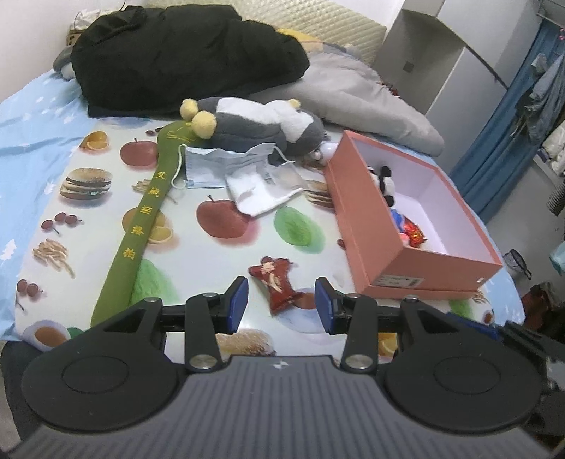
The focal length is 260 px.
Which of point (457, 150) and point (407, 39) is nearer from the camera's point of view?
point (407, 39)

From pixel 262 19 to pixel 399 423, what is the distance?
2106 millimetres

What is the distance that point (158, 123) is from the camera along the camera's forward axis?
534mm

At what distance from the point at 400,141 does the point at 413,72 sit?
1509mm

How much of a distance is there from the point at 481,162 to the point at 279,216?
7.951 feet

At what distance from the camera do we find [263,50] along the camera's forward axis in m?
0.57

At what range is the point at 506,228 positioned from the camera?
174.6 centimetres

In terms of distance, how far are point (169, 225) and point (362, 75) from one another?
1.39 metres

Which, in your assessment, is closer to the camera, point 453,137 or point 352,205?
point 352,205

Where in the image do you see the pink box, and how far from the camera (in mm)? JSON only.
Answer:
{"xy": [374, 247], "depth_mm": 376}

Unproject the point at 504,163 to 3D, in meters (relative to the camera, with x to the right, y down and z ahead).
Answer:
(1.941, -0.512, 1.648)

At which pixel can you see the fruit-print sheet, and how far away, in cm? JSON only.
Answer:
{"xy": [106, 212], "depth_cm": 33.3}

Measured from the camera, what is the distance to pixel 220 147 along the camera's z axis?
450mm

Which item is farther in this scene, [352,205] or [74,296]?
[352,205]

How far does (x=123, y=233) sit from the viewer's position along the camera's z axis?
0.32 m

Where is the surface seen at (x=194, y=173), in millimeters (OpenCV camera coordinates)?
(-153, -84, 437)

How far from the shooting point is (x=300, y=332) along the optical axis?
319mm

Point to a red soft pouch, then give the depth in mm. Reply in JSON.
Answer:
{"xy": [278, 284], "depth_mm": 327}

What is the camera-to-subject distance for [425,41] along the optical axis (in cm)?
163.5

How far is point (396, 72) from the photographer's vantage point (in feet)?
6.19

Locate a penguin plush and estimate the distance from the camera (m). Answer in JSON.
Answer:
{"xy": [258, 123], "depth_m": 0.478}
